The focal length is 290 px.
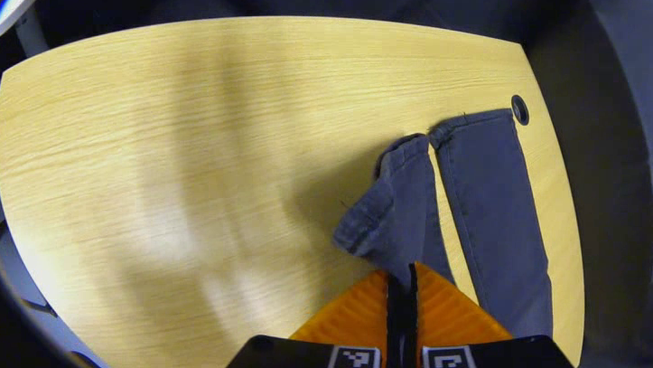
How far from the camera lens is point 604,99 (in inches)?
11.01

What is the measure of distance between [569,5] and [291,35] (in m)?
0.464

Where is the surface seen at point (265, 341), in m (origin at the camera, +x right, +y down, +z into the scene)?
(-0.023, 0.057, 0.079)

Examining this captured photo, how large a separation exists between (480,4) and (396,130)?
0.462m

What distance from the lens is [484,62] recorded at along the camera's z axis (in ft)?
1.057

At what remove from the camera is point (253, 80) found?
20.0cm

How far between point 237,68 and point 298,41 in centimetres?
6.1

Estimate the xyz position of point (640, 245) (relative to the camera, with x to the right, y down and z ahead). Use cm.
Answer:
(54.6, 16.2, 27.8)

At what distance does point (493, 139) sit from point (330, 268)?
25.1 centimetres

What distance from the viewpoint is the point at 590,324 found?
0.419m

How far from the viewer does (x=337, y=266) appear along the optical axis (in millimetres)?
209

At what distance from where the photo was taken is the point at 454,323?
87 millimetres

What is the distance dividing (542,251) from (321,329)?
396mm

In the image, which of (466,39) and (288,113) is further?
(466,39)

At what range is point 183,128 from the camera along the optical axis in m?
0.178

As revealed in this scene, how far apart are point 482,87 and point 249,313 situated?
376 mm

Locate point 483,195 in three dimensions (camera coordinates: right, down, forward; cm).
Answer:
(17.0, 1.8, 28.2)

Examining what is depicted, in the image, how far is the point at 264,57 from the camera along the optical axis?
0.204m

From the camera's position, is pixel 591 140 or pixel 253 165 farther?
pixel 591 140

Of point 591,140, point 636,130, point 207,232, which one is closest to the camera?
point 207,232

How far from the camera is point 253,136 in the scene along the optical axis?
19.7 centimetres

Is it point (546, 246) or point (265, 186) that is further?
point (546, 246)

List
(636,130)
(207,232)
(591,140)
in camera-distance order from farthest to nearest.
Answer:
(591,140), (636,130), (207,232)
